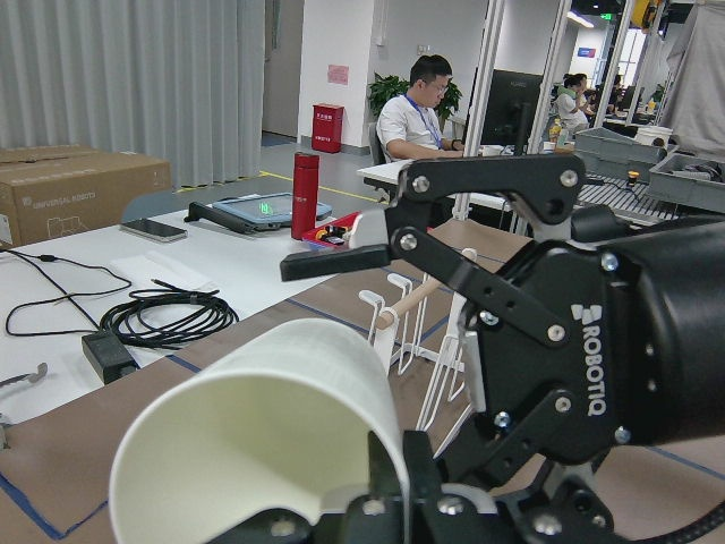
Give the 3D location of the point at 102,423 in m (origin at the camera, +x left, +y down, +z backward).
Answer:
(0.286, 0.163, -0.572)

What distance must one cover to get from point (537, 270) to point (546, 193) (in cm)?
2.6

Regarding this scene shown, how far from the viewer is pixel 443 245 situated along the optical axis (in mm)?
173

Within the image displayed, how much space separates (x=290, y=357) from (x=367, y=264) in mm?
43

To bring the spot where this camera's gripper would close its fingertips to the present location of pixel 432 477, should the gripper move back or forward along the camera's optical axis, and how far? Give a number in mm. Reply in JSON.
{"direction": "back", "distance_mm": 31}

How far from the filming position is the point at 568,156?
17.1 cm

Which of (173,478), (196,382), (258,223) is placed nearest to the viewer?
(196,382)

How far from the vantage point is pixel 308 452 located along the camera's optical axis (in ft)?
0.652

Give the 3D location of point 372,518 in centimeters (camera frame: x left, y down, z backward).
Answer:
(-0.1, 5.1, -10.9)

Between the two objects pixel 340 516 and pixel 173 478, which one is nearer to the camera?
pixel 340 516

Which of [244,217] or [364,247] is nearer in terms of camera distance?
[364,247]

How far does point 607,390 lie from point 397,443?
8.3 centimetres

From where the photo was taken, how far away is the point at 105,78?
352.0 centimetres

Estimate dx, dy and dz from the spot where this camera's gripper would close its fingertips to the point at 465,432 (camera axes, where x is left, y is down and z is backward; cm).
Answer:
(-2.3, -0.2, -2.4)

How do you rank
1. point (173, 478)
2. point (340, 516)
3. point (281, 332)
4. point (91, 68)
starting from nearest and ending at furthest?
point (340, 516) → point (173, 478) → point (281, 332) → point (91, 68)

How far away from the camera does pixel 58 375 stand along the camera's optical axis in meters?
0.762

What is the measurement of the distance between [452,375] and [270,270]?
1.930 feet

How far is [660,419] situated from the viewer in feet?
0.531

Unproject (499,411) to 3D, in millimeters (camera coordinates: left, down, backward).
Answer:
(-46, 48, -181)

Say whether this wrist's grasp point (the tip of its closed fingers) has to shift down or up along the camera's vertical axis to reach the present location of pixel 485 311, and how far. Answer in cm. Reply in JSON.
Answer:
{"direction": "up", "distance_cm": 4.5}

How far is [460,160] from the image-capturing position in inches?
6.72

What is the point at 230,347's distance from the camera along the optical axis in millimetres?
741

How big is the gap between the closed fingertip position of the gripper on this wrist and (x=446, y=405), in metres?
0.524

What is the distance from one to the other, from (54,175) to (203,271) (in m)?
2.012

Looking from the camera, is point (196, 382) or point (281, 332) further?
point (281, 332)

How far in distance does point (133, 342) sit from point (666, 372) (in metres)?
0.834

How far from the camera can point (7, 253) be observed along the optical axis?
1.124 metres
